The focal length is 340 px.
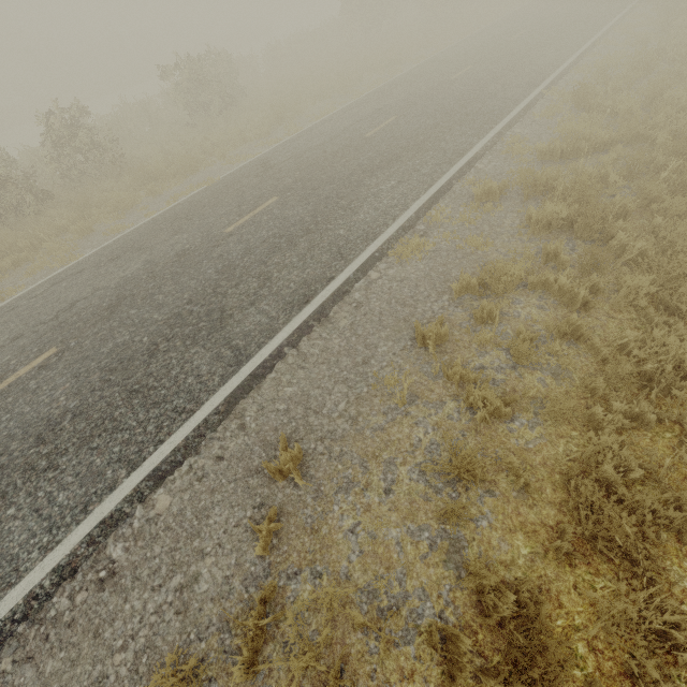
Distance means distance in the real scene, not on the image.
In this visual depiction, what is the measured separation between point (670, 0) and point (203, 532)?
931 inches

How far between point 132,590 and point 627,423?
5421mm

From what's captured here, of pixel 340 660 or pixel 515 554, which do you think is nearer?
pixel 340 660

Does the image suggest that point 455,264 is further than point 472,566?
Yes

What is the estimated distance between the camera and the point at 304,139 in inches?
476

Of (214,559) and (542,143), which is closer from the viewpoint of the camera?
(214,559)

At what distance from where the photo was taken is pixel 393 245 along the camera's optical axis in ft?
22.1

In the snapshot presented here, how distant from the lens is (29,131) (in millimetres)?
34906

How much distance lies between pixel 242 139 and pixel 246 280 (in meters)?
10.7

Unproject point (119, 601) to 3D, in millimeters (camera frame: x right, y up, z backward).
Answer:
(-2241, -2585, -3439)

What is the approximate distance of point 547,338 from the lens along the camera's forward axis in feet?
15.0

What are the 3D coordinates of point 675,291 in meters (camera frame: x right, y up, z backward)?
(4.48, 0.70, -4.63)

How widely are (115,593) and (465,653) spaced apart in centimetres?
339

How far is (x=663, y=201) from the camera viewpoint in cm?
601

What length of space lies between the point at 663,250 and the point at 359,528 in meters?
6.05

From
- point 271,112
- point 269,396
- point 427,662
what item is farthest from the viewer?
point 271,112

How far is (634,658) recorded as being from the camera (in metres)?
2.49

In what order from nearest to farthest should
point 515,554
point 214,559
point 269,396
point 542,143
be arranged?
point 515,554
point 214,559
point 269,396
point 542,143

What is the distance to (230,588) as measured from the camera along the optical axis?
10.9 feet

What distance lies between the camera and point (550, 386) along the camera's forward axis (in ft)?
13.6

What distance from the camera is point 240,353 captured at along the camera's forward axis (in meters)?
5.29
